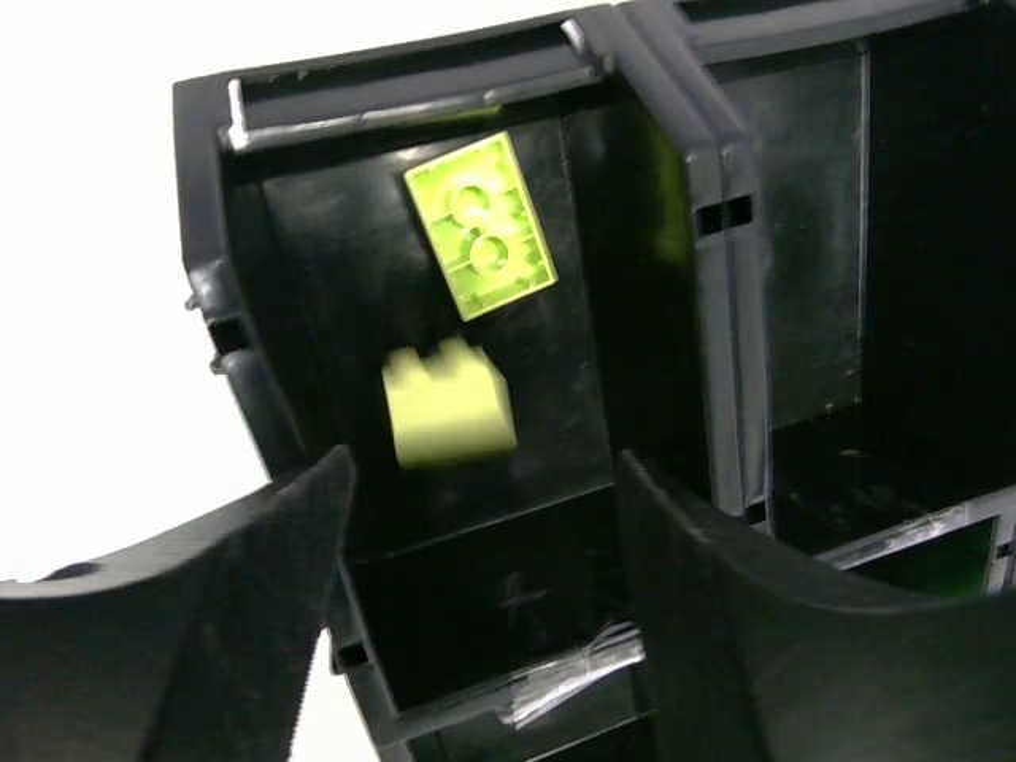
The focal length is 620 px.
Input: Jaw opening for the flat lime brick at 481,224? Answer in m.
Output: around 0.033m
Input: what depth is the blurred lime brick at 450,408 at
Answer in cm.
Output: around 16.7cm
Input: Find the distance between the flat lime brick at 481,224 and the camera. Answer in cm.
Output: around 18.5cm
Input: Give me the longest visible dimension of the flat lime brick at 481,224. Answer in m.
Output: around 0.047m
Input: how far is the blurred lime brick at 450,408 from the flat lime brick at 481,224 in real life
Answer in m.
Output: around 0.057m
